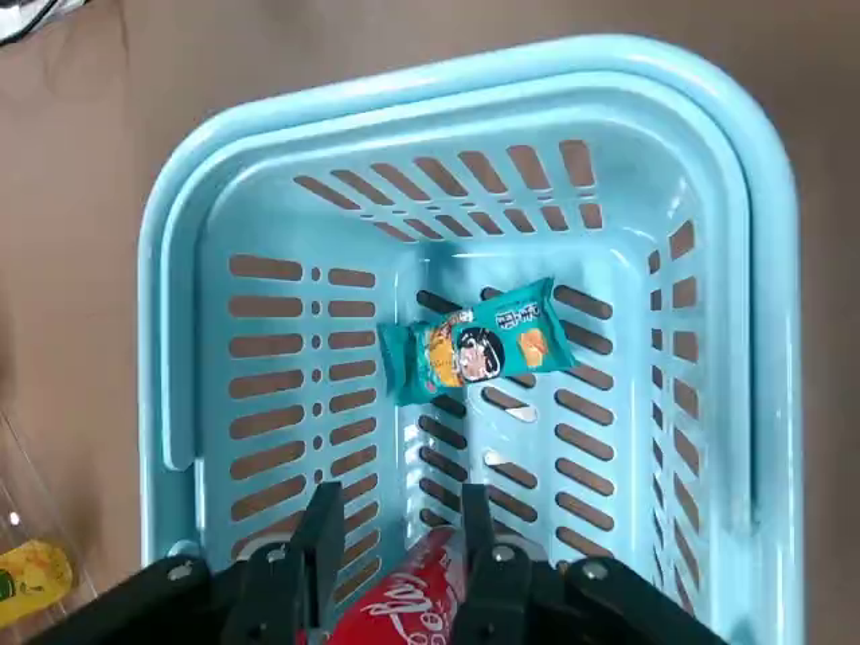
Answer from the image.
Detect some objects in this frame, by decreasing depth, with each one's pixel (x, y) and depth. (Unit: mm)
- yellow packet: [34, 575]; 483 mm
- teal snack packet: [516, 332]; 303 mm
- light blue plastic basket: [659, 199]; 204 mm

